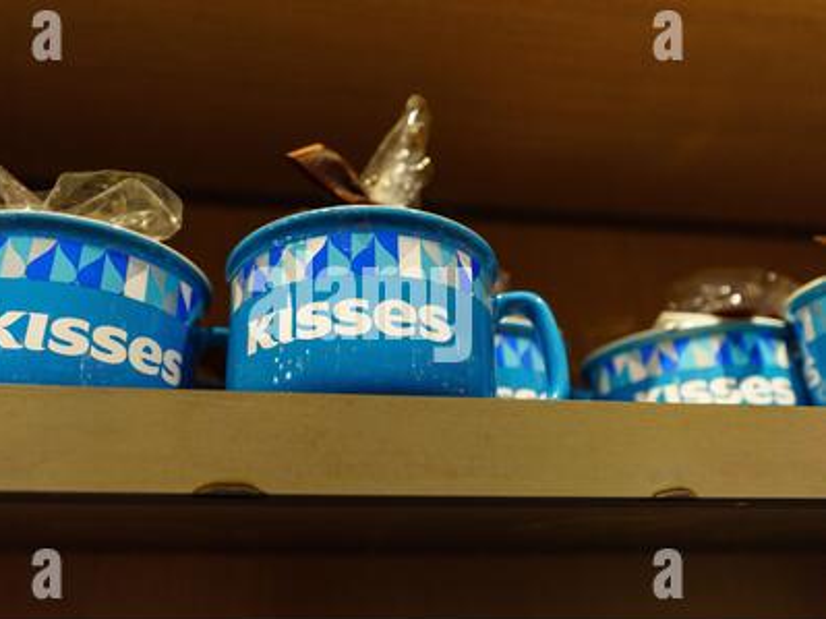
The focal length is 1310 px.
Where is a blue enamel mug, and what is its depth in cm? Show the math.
Pixel: (369, 305)
Opposite edges: (232, 297), (551, 317)
Span in the image = √((551 − 232)² + (317 − 297)²) = 320 px
Physical span ≈ 13.3 cm
Depth = focal length × physical span ÷ span in the image = 1310 × 13.3 ÷ 320 = 54.4 cm
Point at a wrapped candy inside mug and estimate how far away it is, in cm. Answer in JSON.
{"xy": [71, 197], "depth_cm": 58.3}
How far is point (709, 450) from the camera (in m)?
0.524
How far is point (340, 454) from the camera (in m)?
0.505
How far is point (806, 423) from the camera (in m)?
0.535
